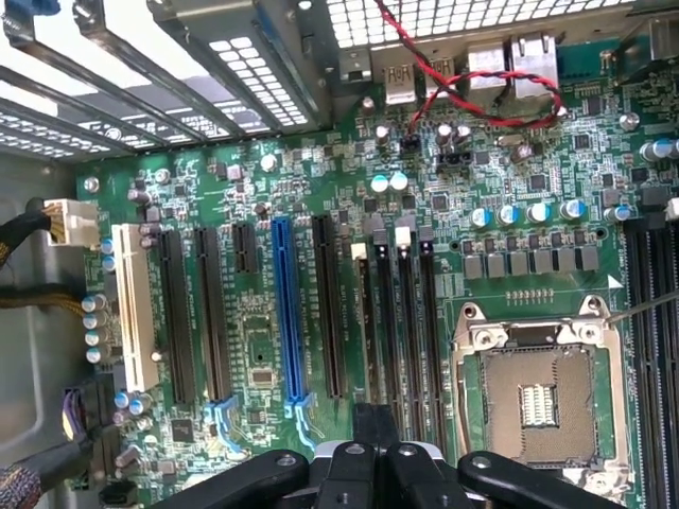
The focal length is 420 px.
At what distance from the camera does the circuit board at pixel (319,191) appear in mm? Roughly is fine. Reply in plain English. About 211 mm.
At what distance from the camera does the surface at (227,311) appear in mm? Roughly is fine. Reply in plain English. About 220 mm.
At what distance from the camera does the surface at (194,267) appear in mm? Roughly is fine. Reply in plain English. About 221 mm.
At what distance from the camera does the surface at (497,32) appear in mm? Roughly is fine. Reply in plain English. About 165 mm.
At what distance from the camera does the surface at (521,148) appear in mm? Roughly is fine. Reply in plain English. About 186 mm.
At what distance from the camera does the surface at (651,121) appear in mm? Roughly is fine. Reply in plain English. About 189 mm.
